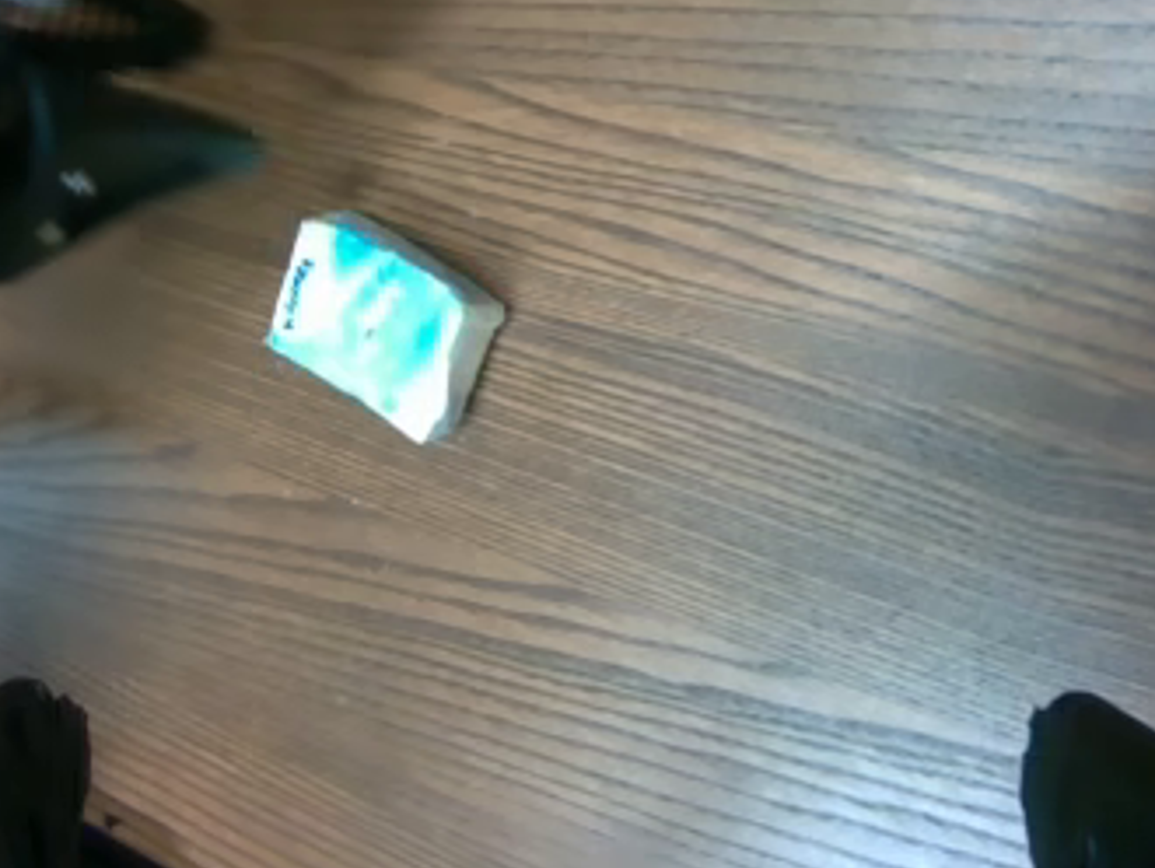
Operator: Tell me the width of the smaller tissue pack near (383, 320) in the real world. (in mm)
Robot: approx. 75 mm
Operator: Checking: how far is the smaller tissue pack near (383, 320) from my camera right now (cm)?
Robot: approx. 37.7 cm
